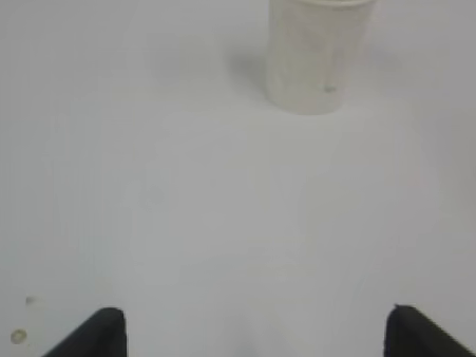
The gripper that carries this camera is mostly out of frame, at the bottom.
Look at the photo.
**Question:** How far ahead of the fingertips, along the gripper's axis, is the cup @ column 320, row 41?
**Answer:** 0.22 meters.

**Question:** The cup @ column 320, row 41, left or right of the fingertips, and how much?
**Answer:** Right: 0.04 meters.

**Question:** Which one, up or down in the camera frame, makes the tool point straight at the cup @ column 320, row 41?
**Answer:** Up.

